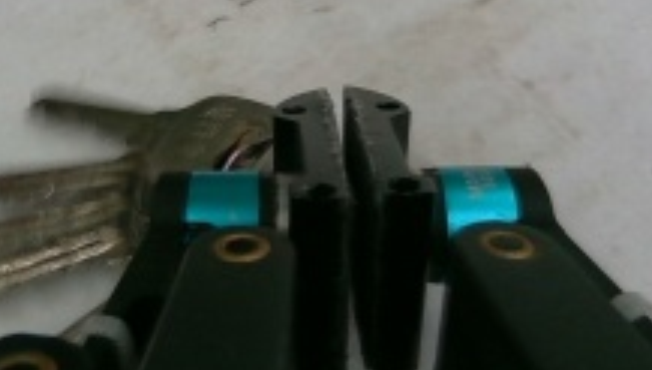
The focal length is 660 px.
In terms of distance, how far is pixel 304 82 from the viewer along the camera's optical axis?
0.401 feet

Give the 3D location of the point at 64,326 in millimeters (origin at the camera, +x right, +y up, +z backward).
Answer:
(-42, -23, -103)

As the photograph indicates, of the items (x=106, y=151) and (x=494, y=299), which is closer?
(x=494, y=299)

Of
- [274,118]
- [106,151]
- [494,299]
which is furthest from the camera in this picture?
[106,151]

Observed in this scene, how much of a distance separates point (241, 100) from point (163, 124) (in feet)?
0.049

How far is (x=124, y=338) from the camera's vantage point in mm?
65

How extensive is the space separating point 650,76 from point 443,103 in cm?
3.7

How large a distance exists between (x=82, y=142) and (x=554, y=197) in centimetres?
8.4

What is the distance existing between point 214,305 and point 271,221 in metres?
0.018

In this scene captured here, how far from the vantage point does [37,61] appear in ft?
0.420

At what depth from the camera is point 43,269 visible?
0.107 meters

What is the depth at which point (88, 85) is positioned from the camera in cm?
12.5

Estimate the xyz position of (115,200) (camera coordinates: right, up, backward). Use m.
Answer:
(-0.036, -0.003, -0.111)

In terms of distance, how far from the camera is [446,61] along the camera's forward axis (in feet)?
0.402

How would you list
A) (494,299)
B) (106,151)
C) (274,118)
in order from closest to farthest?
(494,299)
(274,118)
(106,151)

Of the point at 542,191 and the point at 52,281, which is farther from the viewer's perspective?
the point at 52,281

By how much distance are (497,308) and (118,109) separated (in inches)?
3.34

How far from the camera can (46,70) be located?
0.416 feet

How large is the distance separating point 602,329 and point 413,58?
7.3 cm

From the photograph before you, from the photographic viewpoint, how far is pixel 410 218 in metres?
0.078

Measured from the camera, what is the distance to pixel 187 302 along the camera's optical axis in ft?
0.201

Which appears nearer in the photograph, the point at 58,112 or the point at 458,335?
the point at 458,335

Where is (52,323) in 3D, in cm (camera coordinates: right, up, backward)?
(-4.5, -2.2, -10.3)
